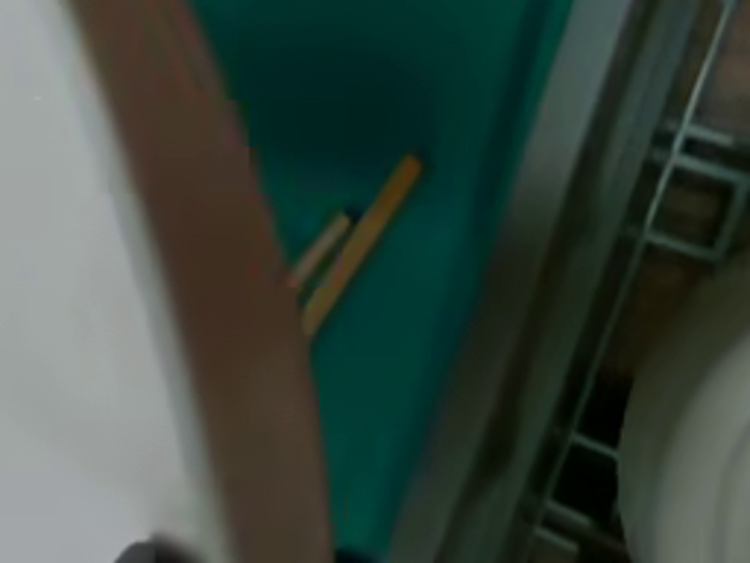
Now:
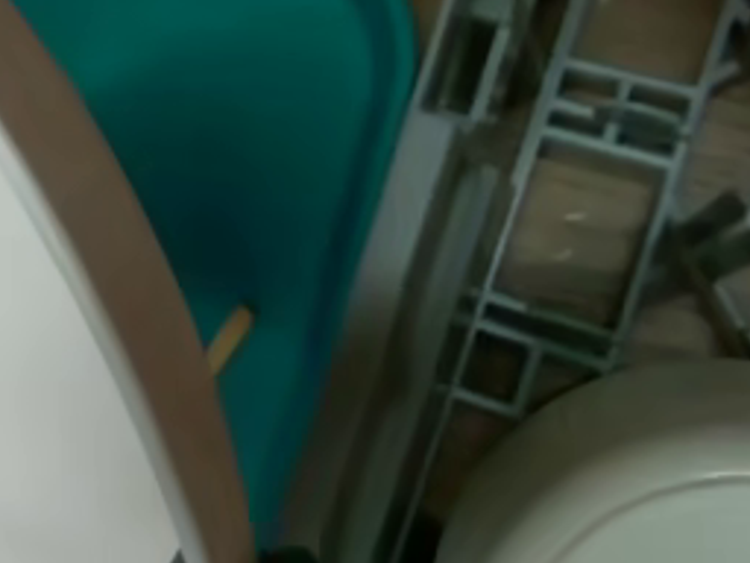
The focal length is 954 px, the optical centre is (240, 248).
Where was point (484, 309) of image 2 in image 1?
[682, 144]
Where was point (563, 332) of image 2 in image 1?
out of view
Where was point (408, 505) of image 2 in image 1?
[594, 358]
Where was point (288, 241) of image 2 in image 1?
[460, 87]
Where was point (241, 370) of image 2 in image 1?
[411, 225]
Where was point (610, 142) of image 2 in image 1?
out of view
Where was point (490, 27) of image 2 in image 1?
out of view
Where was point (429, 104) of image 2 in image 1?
out of view
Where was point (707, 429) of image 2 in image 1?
out of view
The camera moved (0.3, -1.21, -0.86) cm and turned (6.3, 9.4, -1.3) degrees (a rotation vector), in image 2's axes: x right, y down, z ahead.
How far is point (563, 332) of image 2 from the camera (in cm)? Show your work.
In image 1: out of view, so can't triangulate
Depth ≈ 23.8 cm
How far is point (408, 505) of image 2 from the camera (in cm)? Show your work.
In image 1: (594, 358)
Lens distortion: small
Corrected for the turn = (594, 358) rotated by (-6.3, -9.4, 1.3) degrees = (426, 465)
Shift in y = 465 − 505 = -40 px
Pixels from centre = 465 − 248 = 217 px
Depth = (focal length × move down − pixels from centre × move ahead) / shift = (954 × (-1.21) − 217 × (-0.86)) / (-40) = (-1154.34 − (-186.62)) / (-40) = -967.72 / (-40) = 24.2 cm
